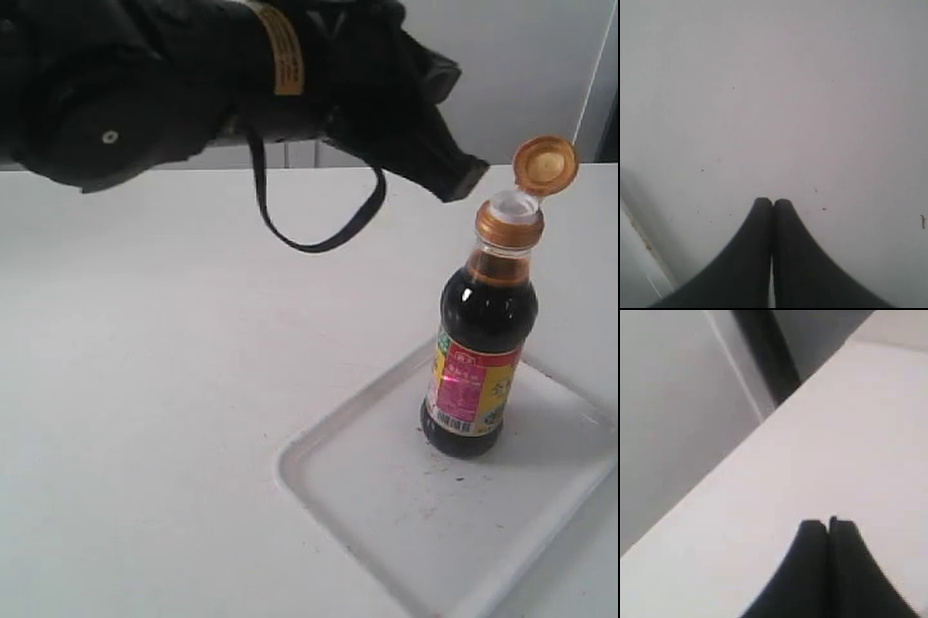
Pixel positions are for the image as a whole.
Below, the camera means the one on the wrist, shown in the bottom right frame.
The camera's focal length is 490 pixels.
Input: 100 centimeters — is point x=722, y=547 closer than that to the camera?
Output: Yes
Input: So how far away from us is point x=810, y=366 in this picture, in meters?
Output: ~1.259 meters
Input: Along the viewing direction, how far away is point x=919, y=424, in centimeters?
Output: ~58.8 centimeters
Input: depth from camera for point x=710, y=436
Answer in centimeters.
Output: ~119.2 centimeters
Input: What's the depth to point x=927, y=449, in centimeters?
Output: ~55.3 centimeters
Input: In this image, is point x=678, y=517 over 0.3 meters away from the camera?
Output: Yes
